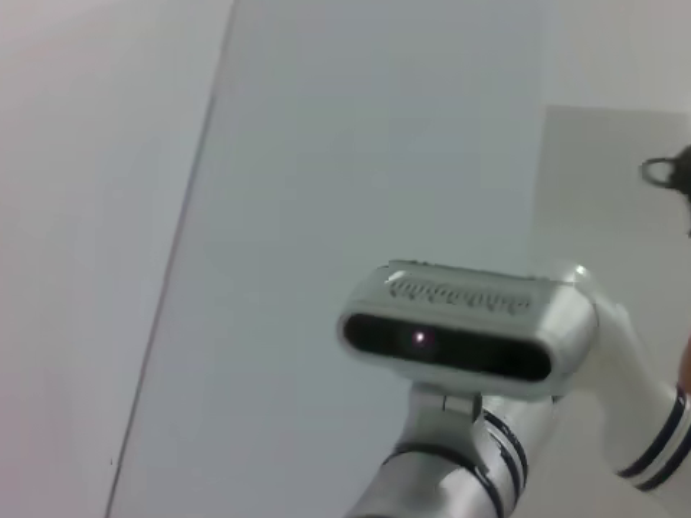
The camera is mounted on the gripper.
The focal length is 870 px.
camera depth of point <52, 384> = 795 millimetres
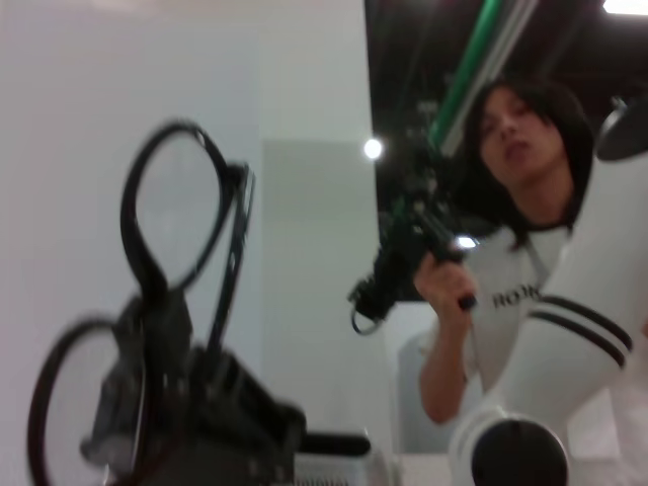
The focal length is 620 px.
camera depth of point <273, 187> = 2003 millimetres
